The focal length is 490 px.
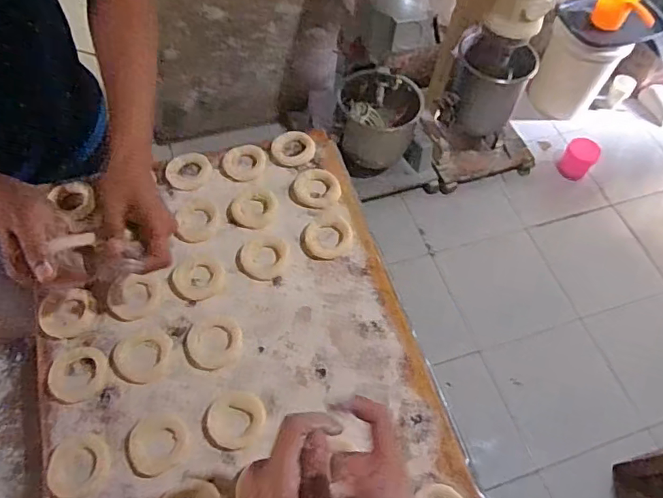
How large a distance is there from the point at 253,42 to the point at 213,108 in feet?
0.897

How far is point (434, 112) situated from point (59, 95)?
1.422 m

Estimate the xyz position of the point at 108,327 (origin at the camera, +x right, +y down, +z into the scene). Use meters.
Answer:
(-0.262, 0.095, 0.579)

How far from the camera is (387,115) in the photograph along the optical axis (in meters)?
1.791

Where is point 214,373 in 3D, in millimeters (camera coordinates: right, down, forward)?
(-133, 144, 553)

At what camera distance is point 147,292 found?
60.5 cm

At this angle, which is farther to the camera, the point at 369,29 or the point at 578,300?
the point at 578,300

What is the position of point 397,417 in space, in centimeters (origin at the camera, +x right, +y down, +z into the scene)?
(7.4, 19.1, 53.4)

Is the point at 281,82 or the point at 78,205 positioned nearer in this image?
the point at 78,205

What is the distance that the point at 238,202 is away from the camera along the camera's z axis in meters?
0.687

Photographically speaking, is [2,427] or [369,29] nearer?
[2,427]

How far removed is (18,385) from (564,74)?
7.314ft

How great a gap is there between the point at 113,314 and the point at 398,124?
1.428m

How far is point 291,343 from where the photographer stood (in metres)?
0.580

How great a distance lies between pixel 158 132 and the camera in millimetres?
1901

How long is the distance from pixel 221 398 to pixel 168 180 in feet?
1.062

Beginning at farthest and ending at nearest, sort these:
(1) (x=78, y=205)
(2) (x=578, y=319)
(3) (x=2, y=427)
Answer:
(2) (x=578, y=319) > (1) (x=78, y=205) > (3) (x=2, y=427)

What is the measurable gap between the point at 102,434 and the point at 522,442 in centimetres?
137.4

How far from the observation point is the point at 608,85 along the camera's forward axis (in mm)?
2183

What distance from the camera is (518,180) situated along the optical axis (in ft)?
7.058

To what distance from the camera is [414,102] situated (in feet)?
5.878

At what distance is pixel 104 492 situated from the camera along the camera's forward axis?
0.476 m

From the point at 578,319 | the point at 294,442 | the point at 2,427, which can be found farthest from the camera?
the point at 578,319
